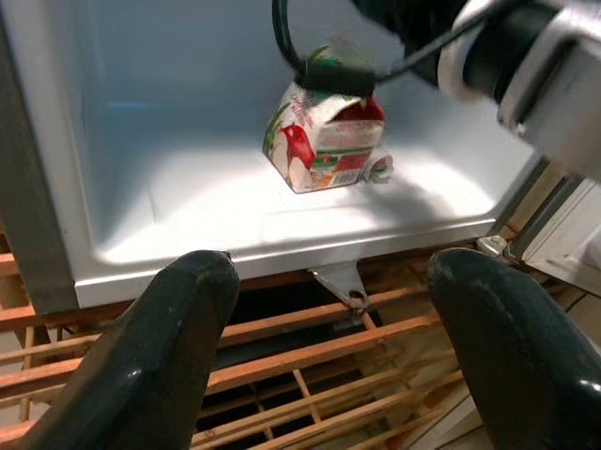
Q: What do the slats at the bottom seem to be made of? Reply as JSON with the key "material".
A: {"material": "wood"}
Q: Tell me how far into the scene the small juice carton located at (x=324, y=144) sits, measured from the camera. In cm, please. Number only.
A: 27.8
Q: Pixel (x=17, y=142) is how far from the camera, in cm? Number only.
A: 14.7
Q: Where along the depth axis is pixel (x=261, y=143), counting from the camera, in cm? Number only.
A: 33.1
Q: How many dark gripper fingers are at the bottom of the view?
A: Two fingers
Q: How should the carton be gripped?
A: Hold it gently by its sides so that it doesn't get crushed or leak.
